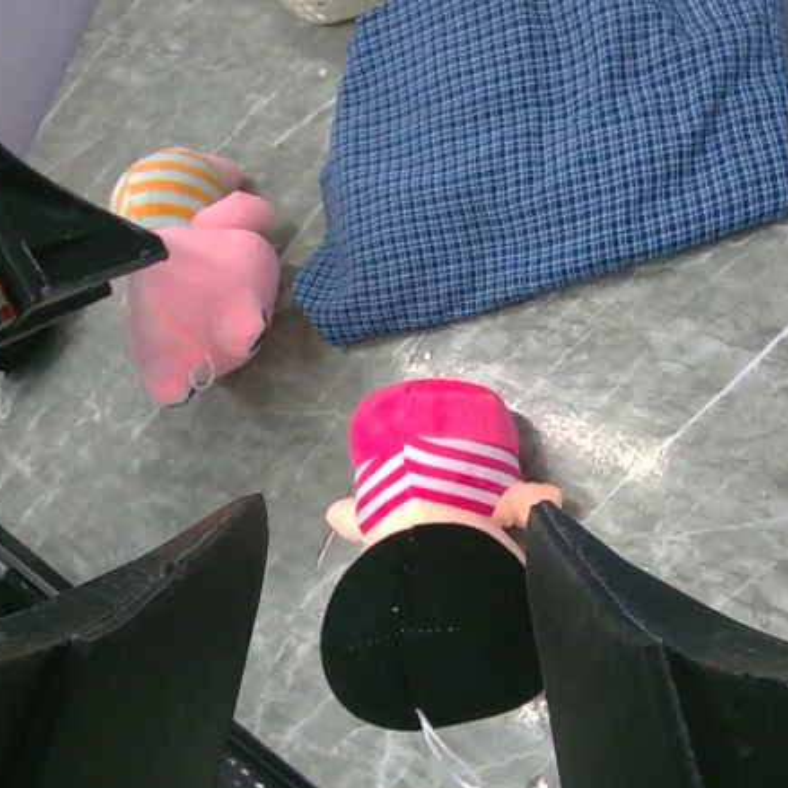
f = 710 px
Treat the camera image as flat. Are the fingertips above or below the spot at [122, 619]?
In the camera image, the fingertips are above the spot at [122, 619].
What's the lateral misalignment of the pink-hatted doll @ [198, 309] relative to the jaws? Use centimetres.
12.8 centimetres left, approximately.
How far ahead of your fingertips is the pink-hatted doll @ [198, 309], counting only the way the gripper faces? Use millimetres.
242 millimetres along the approach axis.
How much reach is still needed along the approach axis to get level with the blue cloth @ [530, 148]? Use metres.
0.289 metres forward.
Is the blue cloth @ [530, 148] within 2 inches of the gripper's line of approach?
no
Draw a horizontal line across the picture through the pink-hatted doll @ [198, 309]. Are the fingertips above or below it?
In the picture, the fingertips are below the pink-hatted doll @ [198, 309].
